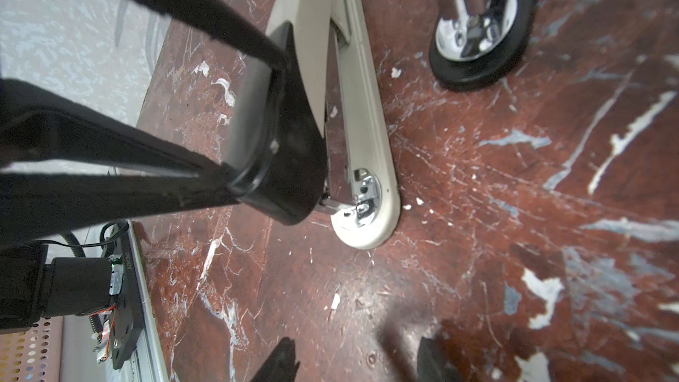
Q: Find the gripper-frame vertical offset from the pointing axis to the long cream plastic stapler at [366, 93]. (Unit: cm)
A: up by 7.6 cm
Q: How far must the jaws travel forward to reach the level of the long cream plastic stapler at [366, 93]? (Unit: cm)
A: 7.6 cm
